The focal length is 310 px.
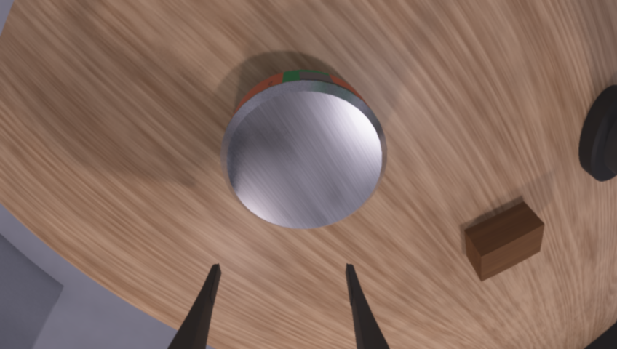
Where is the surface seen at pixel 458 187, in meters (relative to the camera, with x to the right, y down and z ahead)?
(0.108, 0.009, 0.204)

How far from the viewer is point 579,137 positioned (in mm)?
188

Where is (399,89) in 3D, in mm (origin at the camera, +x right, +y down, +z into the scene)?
(52, -49, 166)

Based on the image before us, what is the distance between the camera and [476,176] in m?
0.200

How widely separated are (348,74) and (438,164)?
8.8 cm

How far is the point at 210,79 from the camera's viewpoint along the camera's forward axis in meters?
0.158

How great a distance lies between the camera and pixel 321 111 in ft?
0.443

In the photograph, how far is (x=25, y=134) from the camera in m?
0.161

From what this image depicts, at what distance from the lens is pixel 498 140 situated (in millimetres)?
186

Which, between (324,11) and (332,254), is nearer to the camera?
(324,11)

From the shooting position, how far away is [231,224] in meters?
0.209

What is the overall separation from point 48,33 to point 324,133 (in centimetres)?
18.7

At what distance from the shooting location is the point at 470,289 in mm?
271

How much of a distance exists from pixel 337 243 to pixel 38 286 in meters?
1.862

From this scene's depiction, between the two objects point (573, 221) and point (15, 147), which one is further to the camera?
point (573, 221)

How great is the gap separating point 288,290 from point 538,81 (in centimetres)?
25.6

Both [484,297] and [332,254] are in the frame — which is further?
[484,297]
